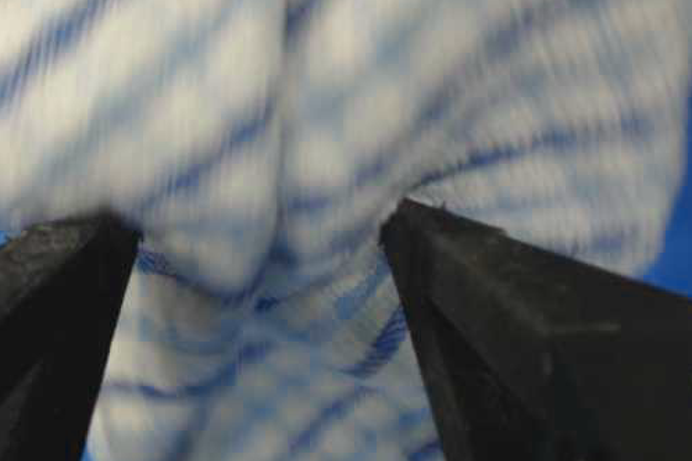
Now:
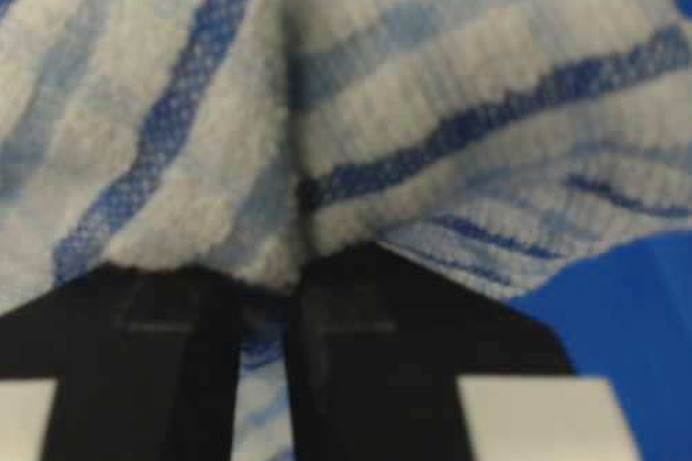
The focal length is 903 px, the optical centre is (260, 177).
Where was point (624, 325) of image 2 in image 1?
out of view
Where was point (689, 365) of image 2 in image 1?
out of view
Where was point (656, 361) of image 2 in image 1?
out of view
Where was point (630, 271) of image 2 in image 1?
out of view
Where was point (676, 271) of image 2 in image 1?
out of view
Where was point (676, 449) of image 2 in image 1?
out of view
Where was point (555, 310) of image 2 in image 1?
out of view
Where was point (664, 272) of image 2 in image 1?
out of view
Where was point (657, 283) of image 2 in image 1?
out of view
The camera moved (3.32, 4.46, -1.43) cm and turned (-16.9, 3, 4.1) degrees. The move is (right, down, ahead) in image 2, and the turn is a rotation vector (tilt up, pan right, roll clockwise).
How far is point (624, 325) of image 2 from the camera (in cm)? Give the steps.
In image 1: out of view, so can't triangulate
Depth by eye ≈ 34.3 cm
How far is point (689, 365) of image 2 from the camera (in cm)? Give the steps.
In image 1: out of view, so can't triangulate
Depth by eye ≈ 33.3 cm
